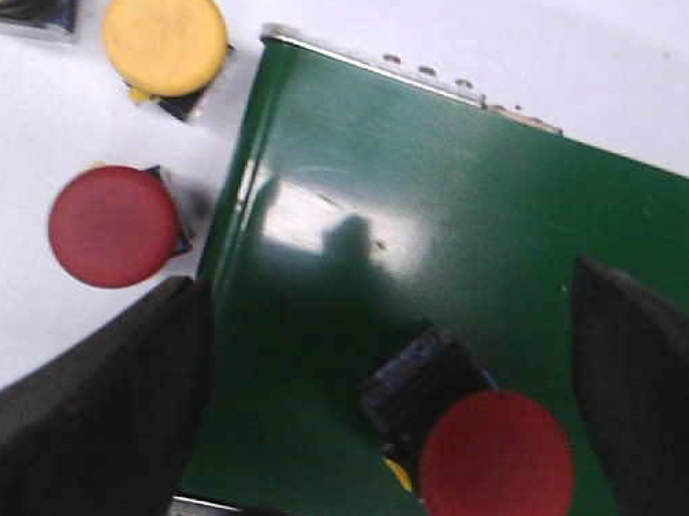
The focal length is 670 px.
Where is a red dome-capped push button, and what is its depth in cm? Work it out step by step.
Location: (496, 455)
Edges: (424, 455), (572, 455)
Span in pixels = 572 - 424 = 148 px
Actual span: about 2.6 cm
Distance = focal length * actual span / span in pixels = 670 * 2.6 / 148 = 11.8 cm
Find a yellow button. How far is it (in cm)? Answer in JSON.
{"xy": [166, 38], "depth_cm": 21.8}
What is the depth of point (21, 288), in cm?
27.1
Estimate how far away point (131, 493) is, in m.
0.085
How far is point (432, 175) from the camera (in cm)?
23.9
